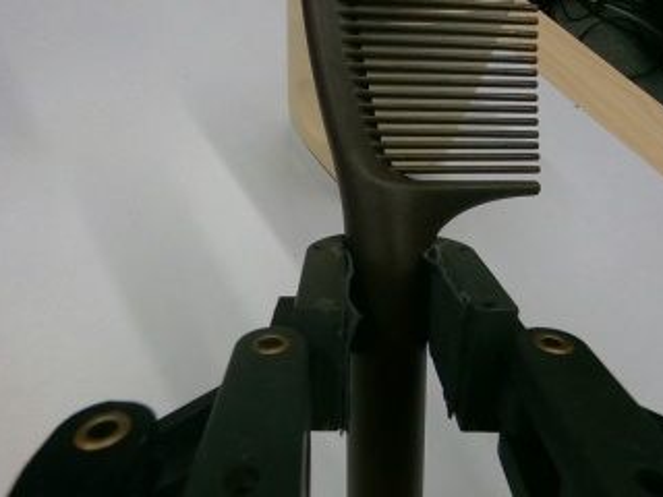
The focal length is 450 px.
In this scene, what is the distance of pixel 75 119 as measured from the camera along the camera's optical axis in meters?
0.276

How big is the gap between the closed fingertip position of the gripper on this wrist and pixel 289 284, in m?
0.124

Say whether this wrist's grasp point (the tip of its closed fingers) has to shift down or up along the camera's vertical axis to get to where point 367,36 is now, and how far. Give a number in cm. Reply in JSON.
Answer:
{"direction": "up", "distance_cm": 5.0}

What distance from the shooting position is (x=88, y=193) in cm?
25.0

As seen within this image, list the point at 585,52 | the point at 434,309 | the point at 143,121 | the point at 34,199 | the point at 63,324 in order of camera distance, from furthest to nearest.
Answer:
1. the point at 585,52
2. the point at 143,121
3. the point at 34,199
4. the point at 63,324
5. the point at 434,309

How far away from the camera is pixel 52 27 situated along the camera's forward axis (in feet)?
1.035

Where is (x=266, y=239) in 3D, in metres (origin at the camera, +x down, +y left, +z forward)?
(-0.005, 0.035, 0.243)

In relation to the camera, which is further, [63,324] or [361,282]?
[63,324]

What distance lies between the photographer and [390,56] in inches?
3.70

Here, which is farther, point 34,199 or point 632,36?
point 632,36

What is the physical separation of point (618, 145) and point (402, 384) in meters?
0.290

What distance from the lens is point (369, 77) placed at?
0.094 metres

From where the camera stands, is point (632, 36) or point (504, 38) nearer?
point (504, 38)

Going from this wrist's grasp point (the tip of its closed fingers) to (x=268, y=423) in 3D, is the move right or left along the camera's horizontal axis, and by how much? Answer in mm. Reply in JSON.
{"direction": "left", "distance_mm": 21}

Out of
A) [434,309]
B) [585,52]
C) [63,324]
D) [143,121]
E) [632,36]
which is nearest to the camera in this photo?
[434,309]

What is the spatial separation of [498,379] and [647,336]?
0.690ft

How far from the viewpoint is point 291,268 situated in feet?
0.773

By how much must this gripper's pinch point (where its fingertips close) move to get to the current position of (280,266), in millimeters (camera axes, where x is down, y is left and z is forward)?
(3, 40, 124)

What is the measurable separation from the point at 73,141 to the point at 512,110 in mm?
259

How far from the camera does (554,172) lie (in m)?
0.281

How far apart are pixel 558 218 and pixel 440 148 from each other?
20.2 centimetres

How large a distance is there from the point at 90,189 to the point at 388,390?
0.223 meters

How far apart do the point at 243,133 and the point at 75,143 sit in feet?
0.316

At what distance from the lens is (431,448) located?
19.6 centimetres

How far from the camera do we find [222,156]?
270mm

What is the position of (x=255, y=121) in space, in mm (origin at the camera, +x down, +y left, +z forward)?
(-80, 47, 285)

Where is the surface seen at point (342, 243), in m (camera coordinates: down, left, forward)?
(-0.001, -0.003, 0.099)
